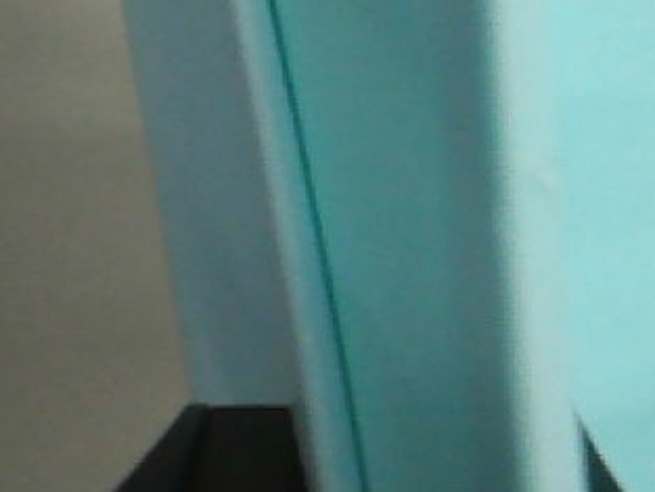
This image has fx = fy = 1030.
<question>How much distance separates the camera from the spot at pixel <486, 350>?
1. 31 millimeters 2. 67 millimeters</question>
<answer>2.</answer>
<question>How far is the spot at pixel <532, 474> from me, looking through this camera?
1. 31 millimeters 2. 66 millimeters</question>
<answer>2.</answer>
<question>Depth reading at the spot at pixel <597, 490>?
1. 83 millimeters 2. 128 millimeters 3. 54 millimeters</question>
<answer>1.</answer>
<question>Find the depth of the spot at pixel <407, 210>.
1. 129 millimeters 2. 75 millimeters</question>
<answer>2.</answer>
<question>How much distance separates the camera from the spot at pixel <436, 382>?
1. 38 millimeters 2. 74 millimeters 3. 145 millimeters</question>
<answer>2.</answer>
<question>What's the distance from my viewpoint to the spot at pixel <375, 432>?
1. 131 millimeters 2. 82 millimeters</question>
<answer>2.</answer>
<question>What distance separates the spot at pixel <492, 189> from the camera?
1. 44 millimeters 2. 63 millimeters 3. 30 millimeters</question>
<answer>2.</answer>
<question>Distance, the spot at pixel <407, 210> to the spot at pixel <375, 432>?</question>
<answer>18 millimeters</answer>
